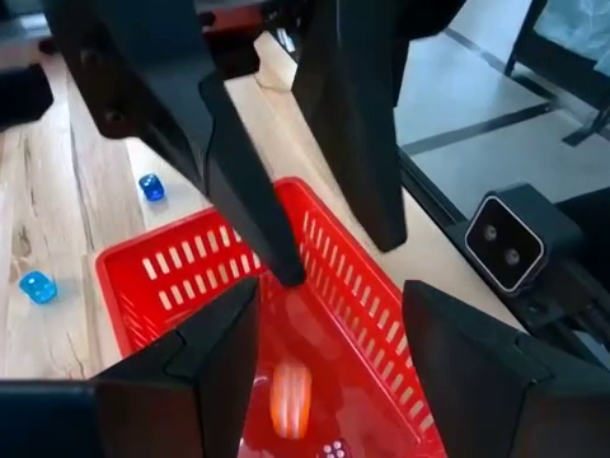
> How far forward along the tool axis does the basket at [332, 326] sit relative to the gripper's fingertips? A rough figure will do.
about 10 centimeters
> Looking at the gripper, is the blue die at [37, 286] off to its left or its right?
left
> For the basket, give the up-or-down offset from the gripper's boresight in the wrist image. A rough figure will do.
down 7 centimeters
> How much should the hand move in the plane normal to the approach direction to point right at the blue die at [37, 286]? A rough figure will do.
left 16 centimeters and down 6 centimeters
